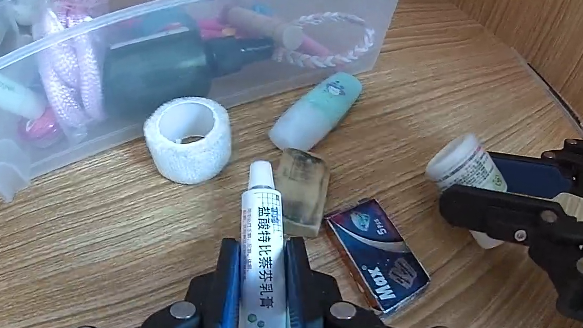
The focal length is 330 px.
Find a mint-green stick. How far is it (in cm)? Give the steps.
Location: (315, 111)
Endpoints: (302, 96), (332, 129)
Span in the image = √((332 − 302)² + (129 − 96)²) = 45 px
Real span ≈ 2.5 cm
Distance from the camera = focal length × real span / span in the image = 330 × 2.5 / 45 = 18.3 cm
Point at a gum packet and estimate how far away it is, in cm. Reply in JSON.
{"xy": [379, 262], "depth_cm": 12.4}
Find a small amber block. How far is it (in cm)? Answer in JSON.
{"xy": [304, 198], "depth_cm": 13.8}
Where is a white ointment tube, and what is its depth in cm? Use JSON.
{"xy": [261, 248], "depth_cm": 11.2}
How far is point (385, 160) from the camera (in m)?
0.167
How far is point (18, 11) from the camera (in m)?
0.187
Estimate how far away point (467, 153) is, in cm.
11.7
